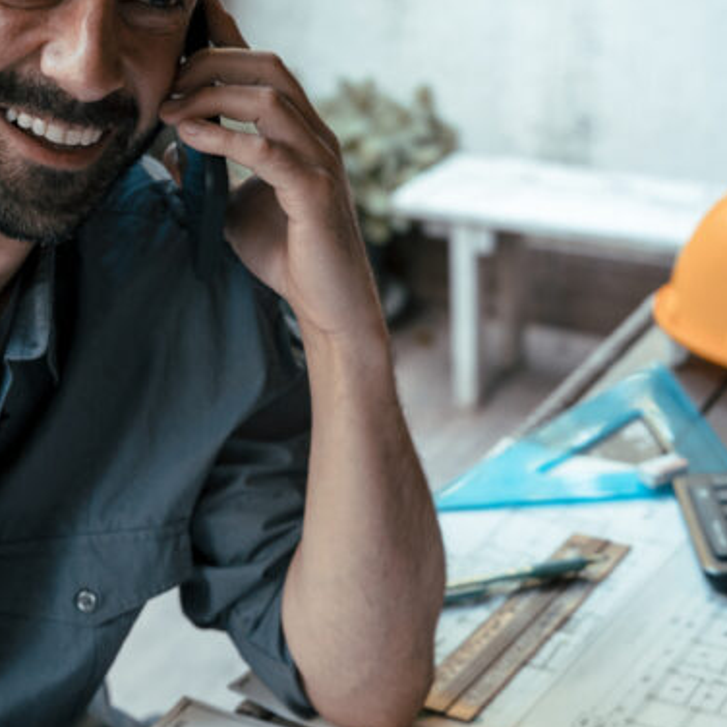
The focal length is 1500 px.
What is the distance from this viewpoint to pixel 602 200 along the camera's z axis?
3595 millimetres

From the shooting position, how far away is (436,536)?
1.30 m

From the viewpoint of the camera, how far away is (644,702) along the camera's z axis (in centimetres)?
123

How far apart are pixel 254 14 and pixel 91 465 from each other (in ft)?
11.4

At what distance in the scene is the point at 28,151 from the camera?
1151 mm

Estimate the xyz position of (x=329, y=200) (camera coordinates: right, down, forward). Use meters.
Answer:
(-0.03, -0.14, 1.26)

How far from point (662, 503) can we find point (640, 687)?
34cm

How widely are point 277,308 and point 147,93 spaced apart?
26cm

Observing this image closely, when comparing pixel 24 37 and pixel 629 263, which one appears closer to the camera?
pixel 24 37

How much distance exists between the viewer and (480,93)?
165 inches

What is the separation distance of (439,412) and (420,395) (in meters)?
0.11

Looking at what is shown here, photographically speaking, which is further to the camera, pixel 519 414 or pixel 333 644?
pixel 519 414

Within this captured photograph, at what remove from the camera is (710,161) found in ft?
12.9

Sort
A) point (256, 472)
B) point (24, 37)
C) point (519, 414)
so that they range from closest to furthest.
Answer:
point (24, 37) < point (256, 472) < point (519, 414)

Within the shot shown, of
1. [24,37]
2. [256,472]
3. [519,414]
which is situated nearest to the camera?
[24,37]

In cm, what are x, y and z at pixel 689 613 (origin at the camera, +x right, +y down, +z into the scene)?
(30, 23, 136)

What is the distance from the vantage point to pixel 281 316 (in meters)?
1.38

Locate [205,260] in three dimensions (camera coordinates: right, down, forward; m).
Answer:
(-0.14, -0.09, 1.33)

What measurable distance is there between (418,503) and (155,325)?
0.28 meters

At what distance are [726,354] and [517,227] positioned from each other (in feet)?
5.71

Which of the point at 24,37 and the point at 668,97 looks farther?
the point at 668,97

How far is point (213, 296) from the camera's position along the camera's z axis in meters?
1.33

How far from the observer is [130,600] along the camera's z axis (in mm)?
1269
